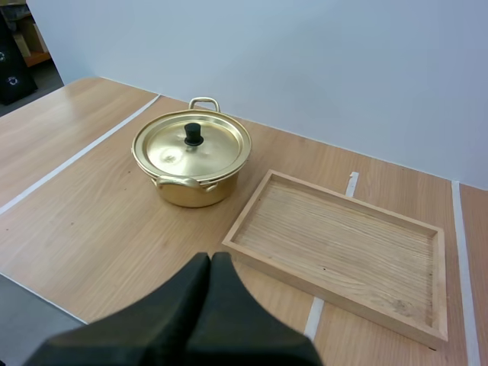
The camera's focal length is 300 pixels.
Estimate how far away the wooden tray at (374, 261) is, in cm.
35.8
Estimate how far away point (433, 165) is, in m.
0.510
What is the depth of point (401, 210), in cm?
45.4
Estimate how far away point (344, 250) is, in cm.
38.7
